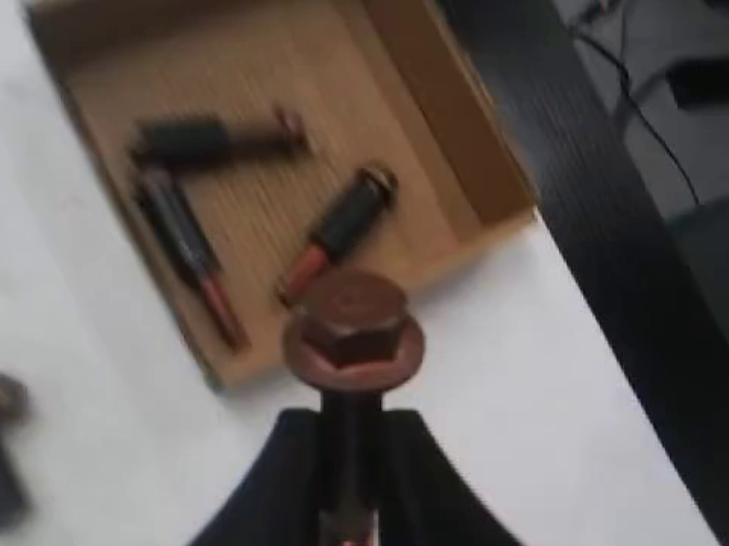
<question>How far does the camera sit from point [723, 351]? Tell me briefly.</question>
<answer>About 15.0 inches.</answer>
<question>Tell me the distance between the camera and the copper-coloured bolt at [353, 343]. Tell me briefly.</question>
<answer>Roughly 3.9 inches.</answer>
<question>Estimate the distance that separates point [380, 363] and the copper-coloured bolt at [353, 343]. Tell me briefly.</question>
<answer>Looks like 0.2 inches.</answer>
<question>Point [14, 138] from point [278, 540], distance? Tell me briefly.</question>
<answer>Best guess: 11.2 inches.</answer>
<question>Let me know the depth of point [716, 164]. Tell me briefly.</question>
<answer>It's roughly 51.5 inches from the lens.</answer>
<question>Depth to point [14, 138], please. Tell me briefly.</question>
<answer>12.4 inches or so.</answer>
